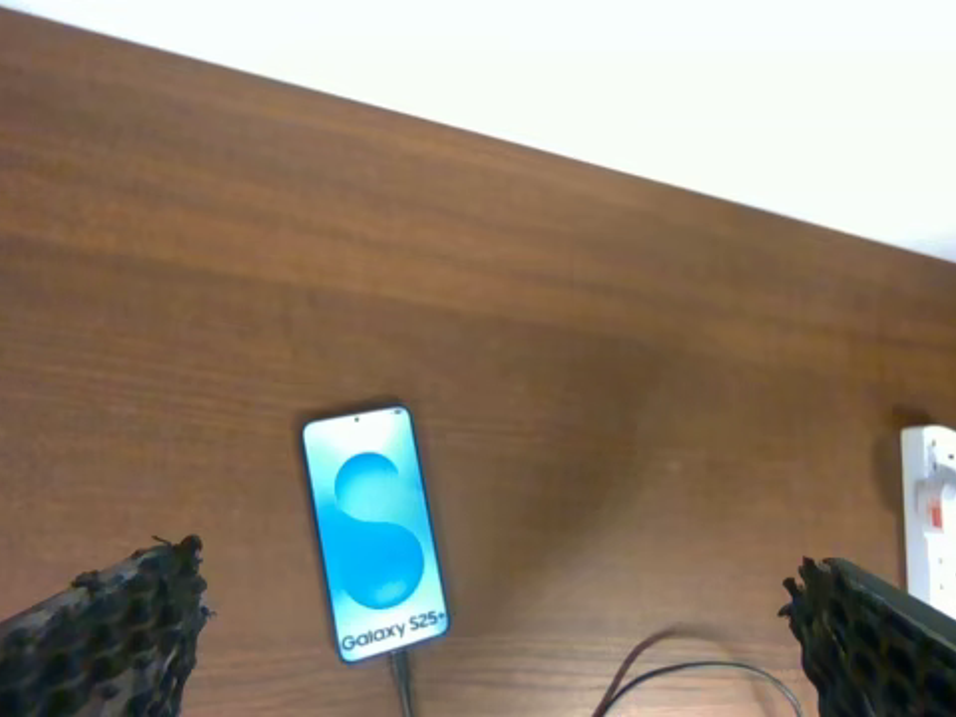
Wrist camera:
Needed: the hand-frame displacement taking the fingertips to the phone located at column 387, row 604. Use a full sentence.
The fingertips need to go 3.2 in to the left, 10.2 in down and 9.4 in forward.

